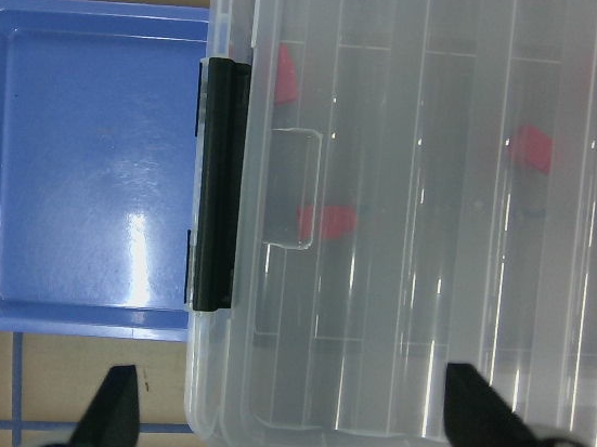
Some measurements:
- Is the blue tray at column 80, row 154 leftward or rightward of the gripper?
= left
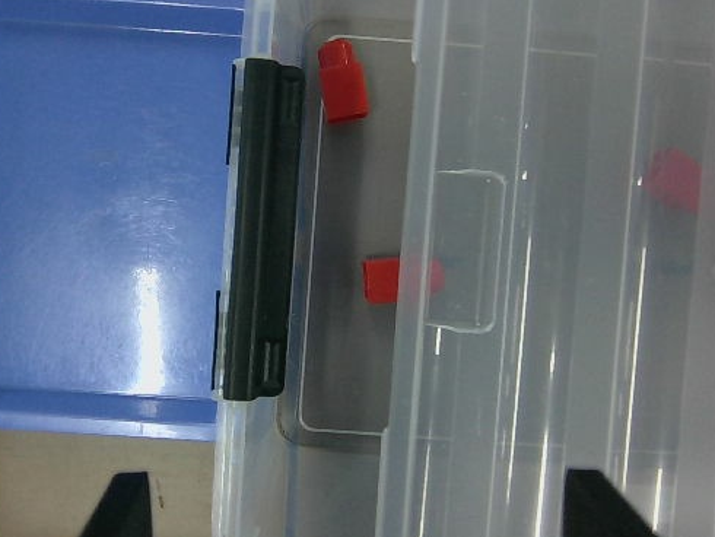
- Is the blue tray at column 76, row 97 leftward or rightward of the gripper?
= left
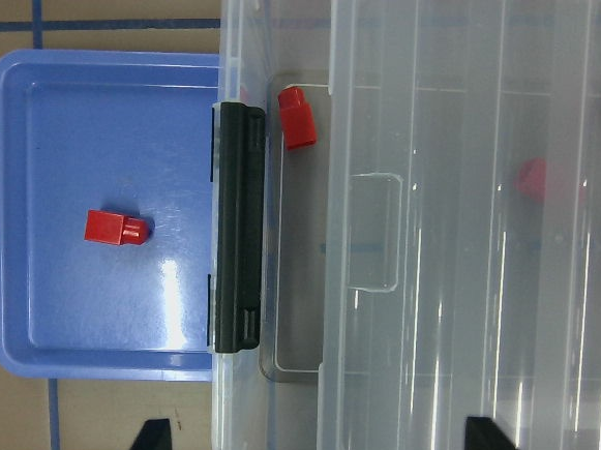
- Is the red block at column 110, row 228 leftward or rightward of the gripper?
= left
